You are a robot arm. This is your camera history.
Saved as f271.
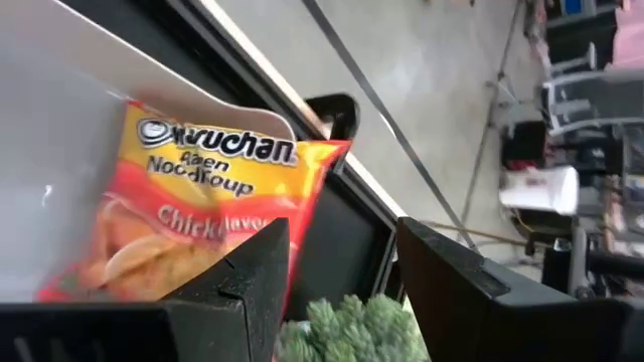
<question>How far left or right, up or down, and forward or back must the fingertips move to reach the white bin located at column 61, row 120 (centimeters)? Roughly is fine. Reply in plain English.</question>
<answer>Relative to the gripper's fingertips, the white bin located at column 61, row 120 is positioned 15 centimeters left, 2 centimeters up and 8 centimeters forward.</answer>
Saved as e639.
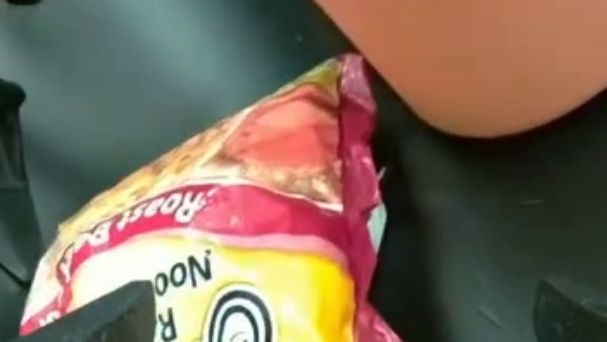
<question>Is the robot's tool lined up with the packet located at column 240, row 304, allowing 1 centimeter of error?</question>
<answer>no</answer>
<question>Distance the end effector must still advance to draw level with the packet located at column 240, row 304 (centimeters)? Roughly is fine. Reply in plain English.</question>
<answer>The along-axis distance from the fingertips to the packet located at column 240, row 304 works out to 2 centimeters.</answer>
